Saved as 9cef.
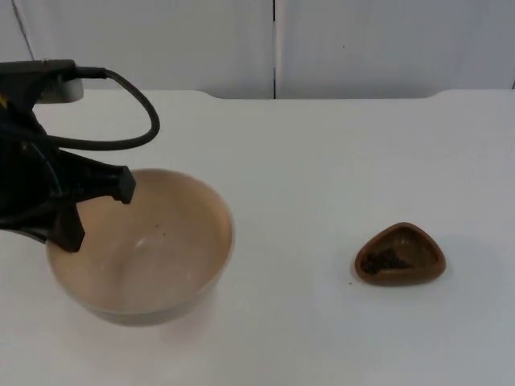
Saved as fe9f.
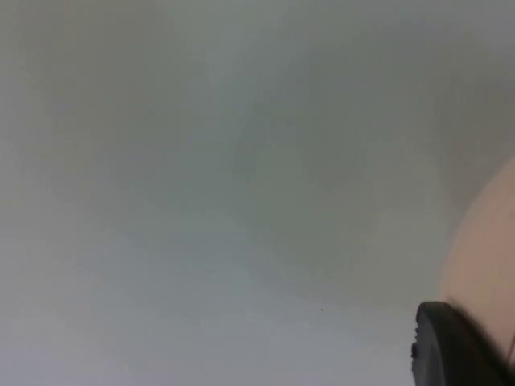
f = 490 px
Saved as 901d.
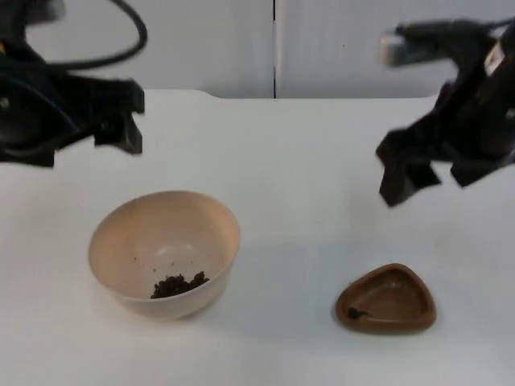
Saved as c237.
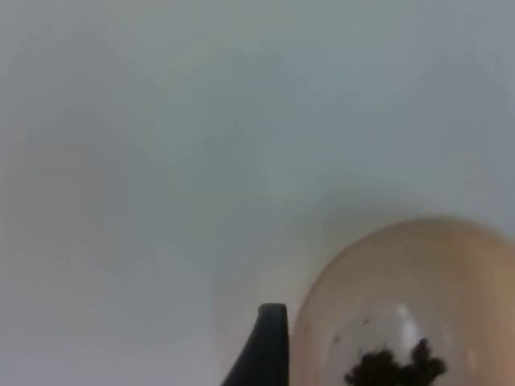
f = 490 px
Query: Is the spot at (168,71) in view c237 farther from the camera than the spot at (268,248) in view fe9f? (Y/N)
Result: Y
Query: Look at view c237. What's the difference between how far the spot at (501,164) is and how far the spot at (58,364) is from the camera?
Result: 67 mm
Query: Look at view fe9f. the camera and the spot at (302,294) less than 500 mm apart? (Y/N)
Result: Y
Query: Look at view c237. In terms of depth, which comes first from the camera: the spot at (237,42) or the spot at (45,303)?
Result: the spot at (45,303)
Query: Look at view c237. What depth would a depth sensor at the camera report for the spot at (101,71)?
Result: 282 mm
